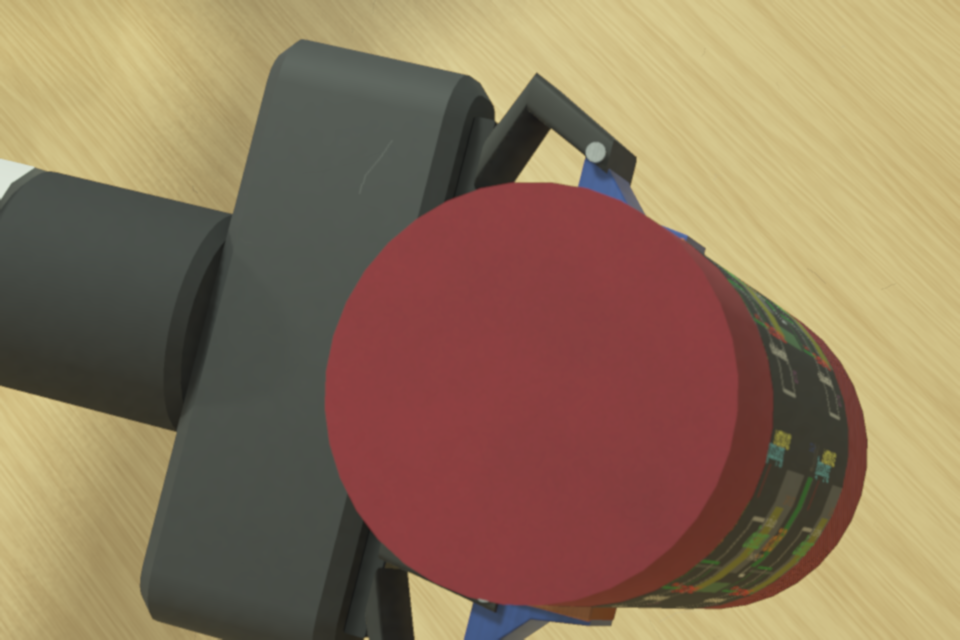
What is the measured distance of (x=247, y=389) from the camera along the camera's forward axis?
67.3 cm

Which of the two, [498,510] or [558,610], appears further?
[558,610]

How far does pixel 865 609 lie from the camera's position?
3.126 feet

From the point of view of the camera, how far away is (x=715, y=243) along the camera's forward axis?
1053 millimetres

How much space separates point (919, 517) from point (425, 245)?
1.584 feet

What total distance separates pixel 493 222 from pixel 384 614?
0.168 metres

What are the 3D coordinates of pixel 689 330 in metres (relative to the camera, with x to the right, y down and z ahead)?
(0.037, 0.002, 0.513)

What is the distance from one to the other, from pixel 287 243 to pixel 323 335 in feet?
0.077

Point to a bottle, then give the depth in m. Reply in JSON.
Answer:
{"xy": [587, 411], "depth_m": 0.516}

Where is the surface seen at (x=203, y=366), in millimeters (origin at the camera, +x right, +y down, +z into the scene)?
(-64, 11, 677)

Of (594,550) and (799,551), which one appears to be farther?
(799,551)

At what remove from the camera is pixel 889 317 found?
1.031m

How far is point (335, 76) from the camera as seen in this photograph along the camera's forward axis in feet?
2.219

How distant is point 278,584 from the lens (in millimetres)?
667

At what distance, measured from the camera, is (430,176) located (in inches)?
26.29

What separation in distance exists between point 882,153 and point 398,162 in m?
0.445

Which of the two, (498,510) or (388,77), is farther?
(388,77)

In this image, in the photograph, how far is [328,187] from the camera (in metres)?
0.673
